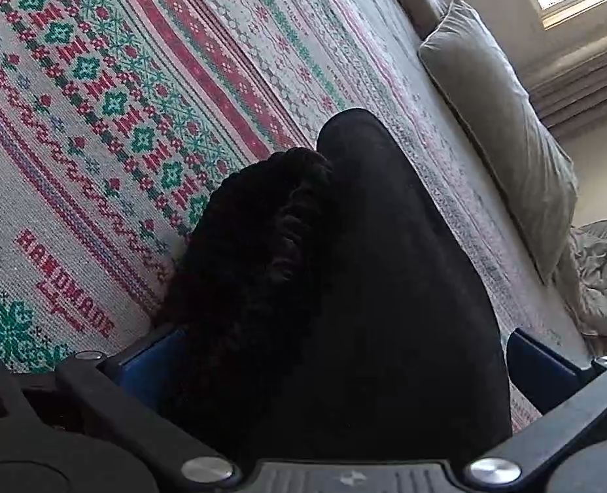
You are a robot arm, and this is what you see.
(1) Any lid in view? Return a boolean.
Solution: False
(2) Compare the depth of the spot at pixel (21, 135) and the spot at pixel (581, 19). Which is farther?
Solution: Probably the spot at pixel (581, 19).
(3) Report the depth value at the spot at pixel (36, 208).
Solution: It's about 0.128 metres away.
(4) Please verify whether the lens is less than 0.4 metres from the grey pillow. Return a boolean.
Solution: False
